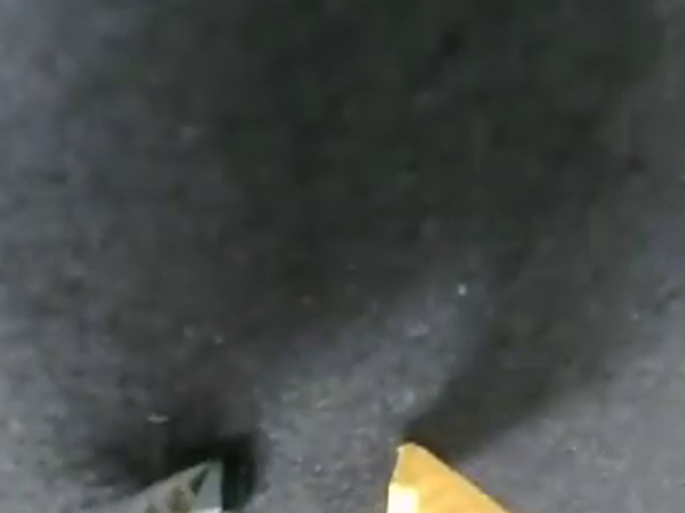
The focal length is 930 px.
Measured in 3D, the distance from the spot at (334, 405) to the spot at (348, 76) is 55 millimeters.
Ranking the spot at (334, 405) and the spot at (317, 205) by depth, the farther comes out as the spot at (334, 405).
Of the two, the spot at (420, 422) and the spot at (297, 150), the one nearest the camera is the spot at (297, 150).
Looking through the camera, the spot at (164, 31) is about 81 millimeters away.
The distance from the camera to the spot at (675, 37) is 98 millimeters.
